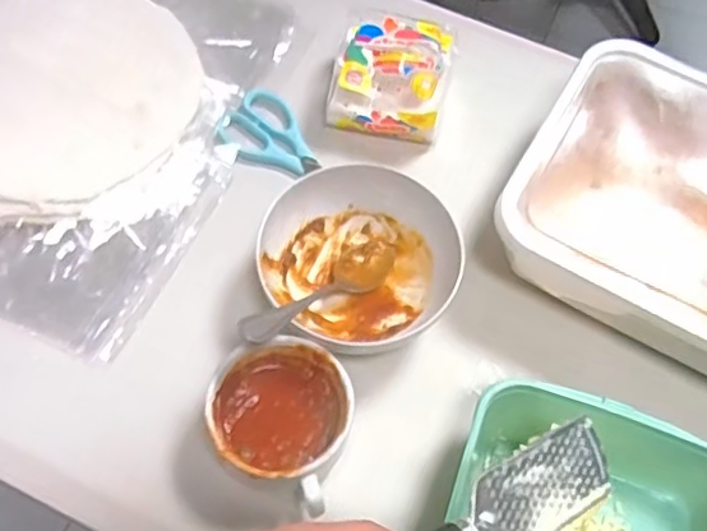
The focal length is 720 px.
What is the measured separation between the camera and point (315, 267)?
62.1 centimetres

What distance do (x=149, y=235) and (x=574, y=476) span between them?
1.298ft

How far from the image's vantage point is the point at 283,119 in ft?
2.300

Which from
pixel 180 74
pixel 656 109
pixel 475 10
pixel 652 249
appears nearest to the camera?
pixel 652 249

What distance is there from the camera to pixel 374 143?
704 millimetres

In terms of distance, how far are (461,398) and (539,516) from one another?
16.3cm

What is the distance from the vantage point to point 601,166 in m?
0.589

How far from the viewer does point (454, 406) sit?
58.6cm

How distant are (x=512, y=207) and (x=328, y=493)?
260mm

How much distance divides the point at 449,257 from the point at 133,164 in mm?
294

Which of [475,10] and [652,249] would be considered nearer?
[652,249]

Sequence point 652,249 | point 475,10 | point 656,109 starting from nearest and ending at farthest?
1. point 652,249
2. point 656,109
3. point 475,10

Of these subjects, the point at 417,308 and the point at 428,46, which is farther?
the point at 428,46

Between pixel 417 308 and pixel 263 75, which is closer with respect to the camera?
pixel 417 308

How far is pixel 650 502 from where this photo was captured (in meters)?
0.548

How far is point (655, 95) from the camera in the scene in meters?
0.632

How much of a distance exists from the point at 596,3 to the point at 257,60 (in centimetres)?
155.4

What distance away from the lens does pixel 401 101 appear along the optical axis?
2.309ft

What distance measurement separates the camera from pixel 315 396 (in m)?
0.553

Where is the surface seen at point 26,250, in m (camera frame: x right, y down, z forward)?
(-0.280, -0.013, 0.617)

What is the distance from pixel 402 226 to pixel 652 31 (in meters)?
1.746

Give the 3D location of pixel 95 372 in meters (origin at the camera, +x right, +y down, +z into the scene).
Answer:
(-0.207, 0.086, 0.580)

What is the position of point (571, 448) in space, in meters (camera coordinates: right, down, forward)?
(0.139, 0.117, 0.461)
